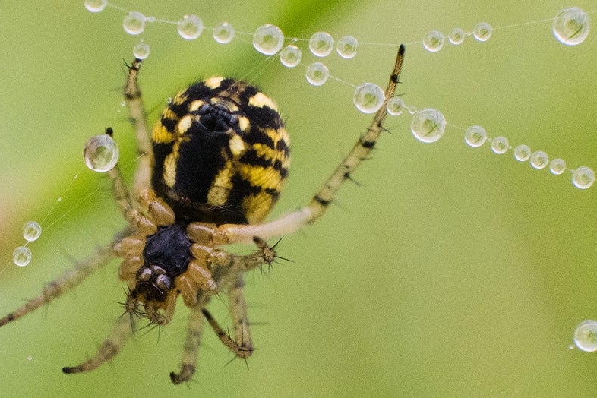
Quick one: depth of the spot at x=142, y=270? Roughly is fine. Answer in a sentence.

That's 3 centimetres.

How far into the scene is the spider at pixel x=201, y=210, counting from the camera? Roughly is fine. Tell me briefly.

Approximately 3 centimetres.

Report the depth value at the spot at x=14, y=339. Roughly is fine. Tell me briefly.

Looks like 3 centimetres.

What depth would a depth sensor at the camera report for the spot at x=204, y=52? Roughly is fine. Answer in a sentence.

The camera is 3 centimetres from the spot at x=204, y=52.

